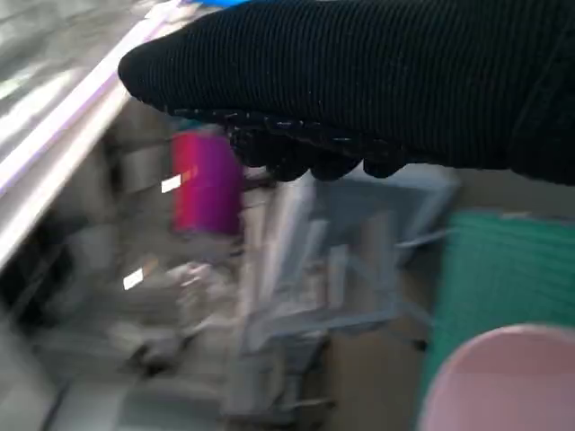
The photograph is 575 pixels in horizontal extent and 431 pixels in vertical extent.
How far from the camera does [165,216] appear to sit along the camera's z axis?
176.65 inches

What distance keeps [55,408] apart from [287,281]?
10.791 feet

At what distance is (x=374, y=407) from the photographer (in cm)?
215.5

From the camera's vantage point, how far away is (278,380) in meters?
3.182

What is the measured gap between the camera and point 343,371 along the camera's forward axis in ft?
9.002

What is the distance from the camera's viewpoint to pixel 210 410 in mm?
3727

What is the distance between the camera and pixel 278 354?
10.856ft

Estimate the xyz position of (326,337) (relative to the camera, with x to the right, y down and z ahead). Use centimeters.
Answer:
(36.1, 111.1, 325.7)

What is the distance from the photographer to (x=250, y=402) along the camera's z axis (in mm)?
3180

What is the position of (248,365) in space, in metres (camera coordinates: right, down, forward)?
(-0.354, 1.410, 3.349)

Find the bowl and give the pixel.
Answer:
(503, 381)

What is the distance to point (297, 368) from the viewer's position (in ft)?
11.711
